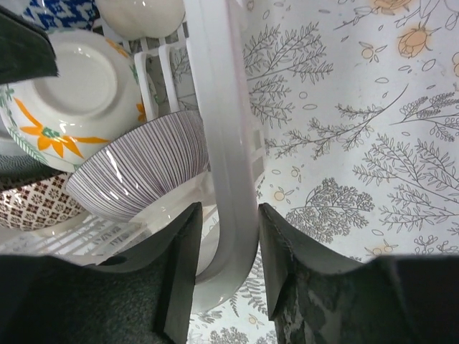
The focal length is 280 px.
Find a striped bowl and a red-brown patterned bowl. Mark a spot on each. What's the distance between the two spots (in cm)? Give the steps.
Striped bowl: pixel (160, 154), depth ≈ 17.5 cm
Red-brown patterned bowl: pixel (23, 208), depth ≈ 22.2 cm
Gap in the image plane ≈ 12.9 cm
Depth gap = 22.2 − 17.5 = 4.7 cm
Distance = √(gap in the image plane² + depth gap²) = √(12.9² + 4.7²) = 13.7 cm
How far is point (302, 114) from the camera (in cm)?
24.0
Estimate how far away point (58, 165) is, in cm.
21.1
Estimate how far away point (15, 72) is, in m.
0.097
